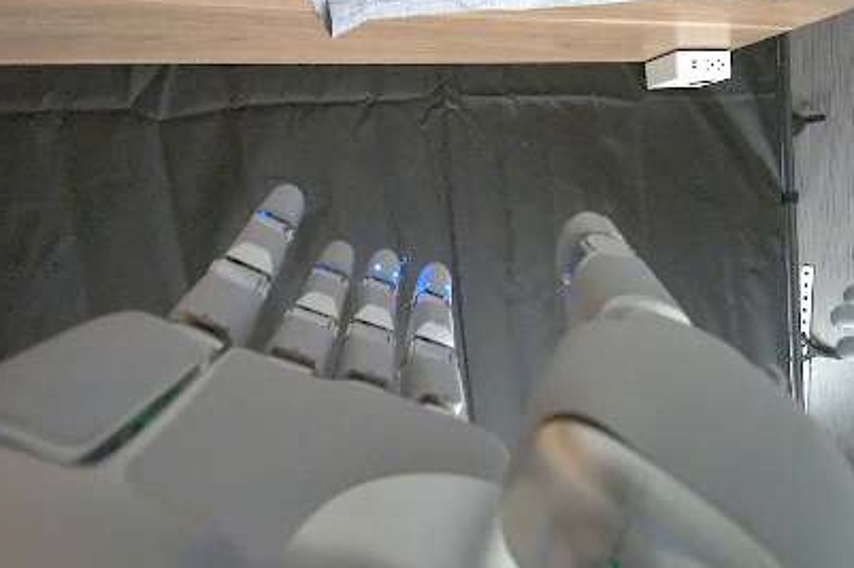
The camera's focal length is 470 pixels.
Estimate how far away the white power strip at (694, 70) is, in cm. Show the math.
Physical size ≈ 15.9 cm
Edge pixels: (646, 70), (729, 70)
Size in the image = 729 - 646 = 83 px
Depth = focal length × physical size / size in the image = 470 × 15.9 / 83 = 90.0 cm
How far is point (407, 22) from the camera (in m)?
0.546
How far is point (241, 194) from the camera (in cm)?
64.6
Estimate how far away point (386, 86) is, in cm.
70.6
